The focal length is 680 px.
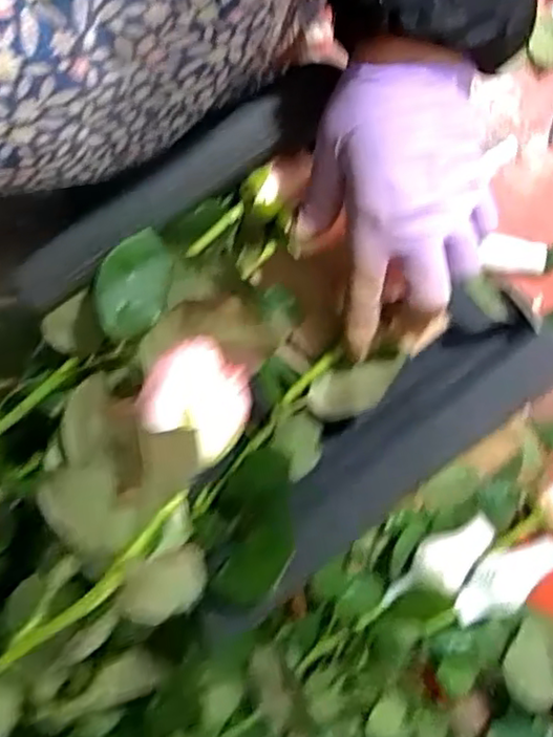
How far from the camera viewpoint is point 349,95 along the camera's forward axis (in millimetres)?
306

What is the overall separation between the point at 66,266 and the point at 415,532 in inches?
12.13

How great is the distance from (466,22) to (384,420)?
0.215 metres

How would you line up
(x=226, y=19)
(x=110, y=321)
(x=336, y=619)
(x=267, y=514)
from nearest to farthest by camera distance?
1. (x=226, y=19)
2. (x=110, y=321)
3. (x=267, y=514)
4. (x=336, y=619)

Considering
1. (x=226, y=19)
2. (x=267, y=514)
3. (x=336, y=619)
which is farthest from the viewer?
(x=336, y=619)

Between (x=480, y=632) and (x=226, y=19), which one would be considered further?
(x=480, y=632)

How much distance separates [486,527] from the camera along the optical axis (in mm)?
501

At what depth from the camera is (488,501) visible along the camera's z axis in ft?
1.750

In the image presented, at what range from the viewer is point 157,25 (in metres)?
0.248

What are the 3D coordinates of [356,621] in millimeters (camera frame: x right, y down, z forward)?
(52, 152, 498)

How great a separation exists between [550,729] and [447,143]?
0.410 metres

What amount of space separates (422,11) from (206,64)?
0.103 m

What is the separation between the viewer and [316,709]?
50.3 cm

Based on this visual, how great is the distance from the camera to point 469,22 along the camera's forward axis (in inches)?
10.81

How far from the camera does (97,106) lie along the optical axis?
27.4 cm

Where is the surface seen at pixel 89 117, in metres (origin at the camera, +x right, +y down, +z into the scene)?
(-0.080, -0.108, 0.277)

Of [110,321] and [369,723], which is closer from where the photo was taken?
[110,321]

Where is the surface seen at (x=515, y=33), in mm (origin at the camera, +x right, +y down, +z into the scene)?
(110, -154, 285)

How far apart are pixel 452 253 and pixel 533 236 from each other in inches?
8.43

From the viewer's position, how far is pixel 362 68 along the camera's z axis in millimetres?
298

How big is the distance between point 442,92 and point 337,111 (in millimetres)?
51

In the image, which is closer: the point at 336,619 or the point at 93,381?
the point at 93,381

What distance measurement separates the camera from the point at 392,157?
31.2 cm
